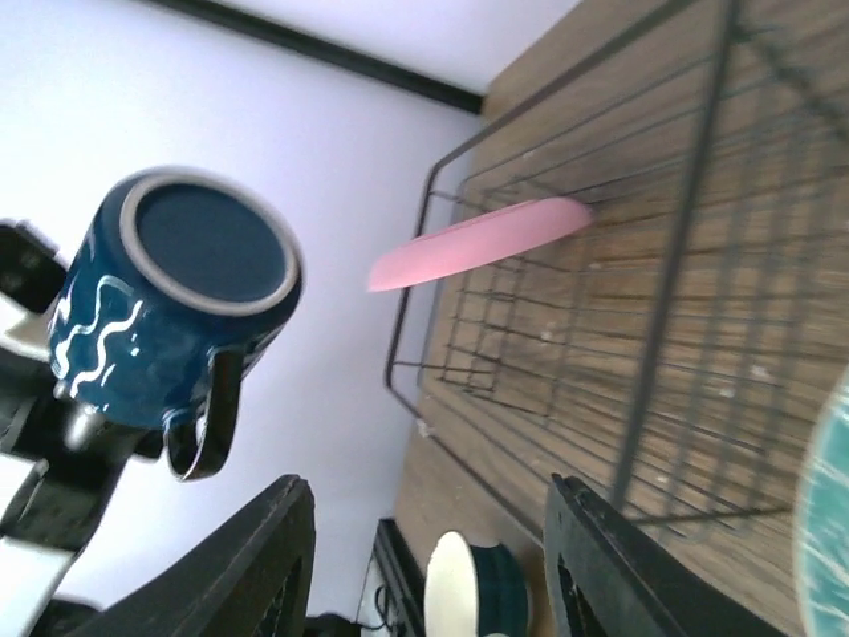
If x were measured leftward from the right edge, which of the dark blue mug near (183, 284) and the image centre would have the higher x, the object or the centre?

The object.

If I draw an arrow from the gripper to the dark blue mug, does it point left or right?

Left.

